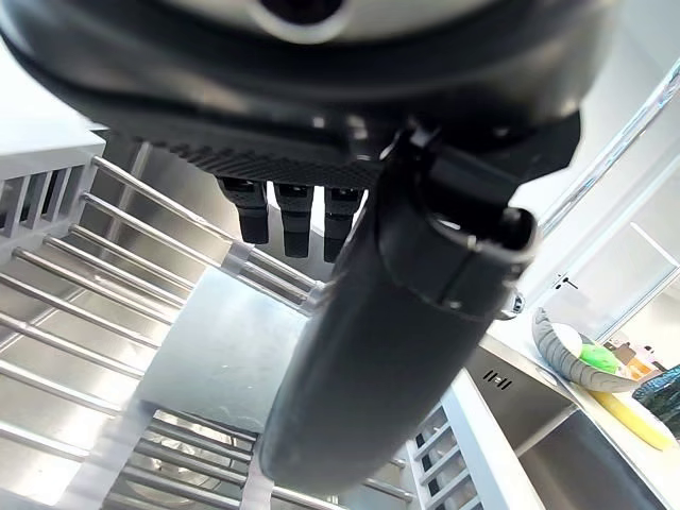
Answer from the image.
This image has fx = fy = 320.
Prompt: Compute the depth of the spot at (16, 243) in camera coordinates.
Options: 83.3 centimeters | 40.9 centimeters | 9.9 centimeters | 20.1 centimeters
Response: 20.1 centimeters

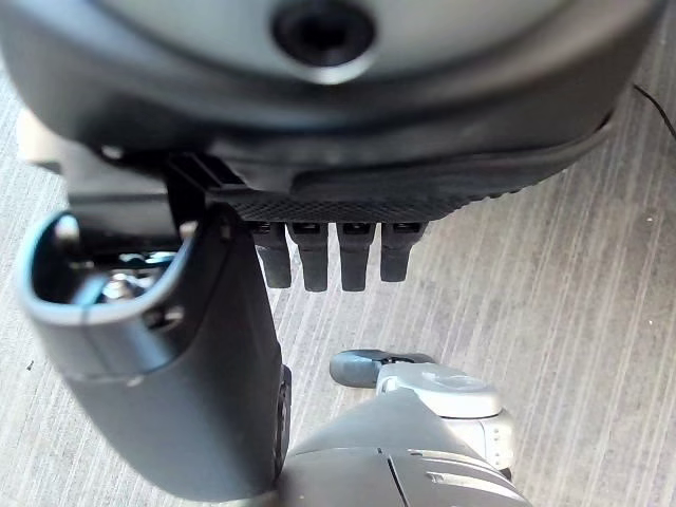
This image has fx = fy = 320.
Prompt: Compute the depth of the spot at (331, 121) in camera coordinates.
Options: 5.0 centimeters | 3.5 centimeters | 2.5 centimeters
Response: 5.0 centimeters

